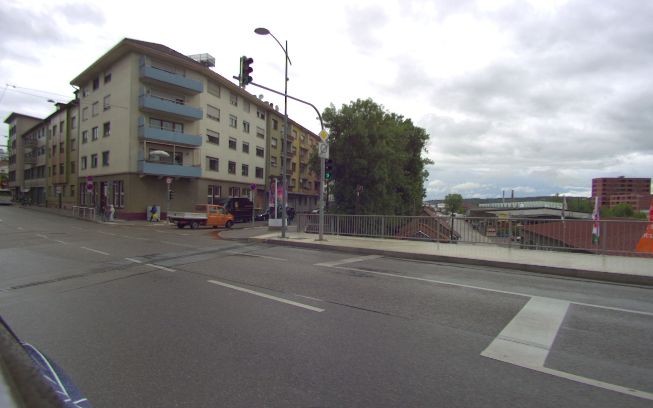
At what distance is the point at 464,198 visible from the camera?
1224 cm

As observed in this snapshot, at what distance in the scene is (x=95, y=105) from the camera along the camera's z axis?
130 ft

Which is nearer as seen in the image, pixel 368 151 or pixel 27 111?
pixel 368 151

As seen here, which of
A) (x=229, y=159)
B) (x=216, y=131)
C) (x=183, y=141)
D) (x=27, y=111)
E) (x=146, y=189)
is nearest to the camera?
(x=146, y=189)

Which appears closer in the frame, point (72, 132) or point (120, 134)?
point (120, 134)

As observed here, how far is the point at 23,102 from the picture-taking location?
6968 cm

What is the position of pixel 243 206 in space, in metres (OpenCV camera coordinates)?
(-8.88, 0.39, 38.36)

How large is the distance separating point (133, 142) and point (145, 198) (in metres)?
5.30

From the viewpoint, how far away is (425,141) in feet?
209

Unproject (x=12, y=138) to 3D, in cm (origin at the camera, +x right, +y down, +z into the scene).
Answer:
(-6795, -1377, 7455)

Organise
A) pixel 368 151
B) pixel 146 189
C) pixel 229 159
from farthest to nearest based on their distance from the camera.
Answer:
pixel 229 159, pixel 146 189, pixel 368 151

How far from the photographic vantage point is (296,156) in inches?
2494

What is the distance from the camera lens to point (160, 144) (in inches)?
1292

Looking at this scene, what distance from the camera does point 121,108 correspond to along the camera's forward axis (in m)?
34.0

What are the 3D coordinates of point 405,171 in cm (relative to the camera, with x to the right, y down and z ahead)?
(1125, -406, 4517)

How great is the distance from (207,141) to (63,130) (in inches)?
1044

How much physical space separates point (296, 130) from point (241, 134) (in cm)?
1846

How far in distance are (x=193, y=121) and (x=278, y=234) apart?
20016 mm

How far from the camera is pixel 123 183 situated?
34.1 meters

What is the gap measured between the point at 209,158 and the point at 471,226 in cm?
3322

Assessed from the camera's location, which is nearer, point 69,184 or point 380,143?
point 380,143

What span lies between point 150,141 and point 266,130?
22.0m

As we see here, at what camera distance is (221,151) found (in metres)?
41.3
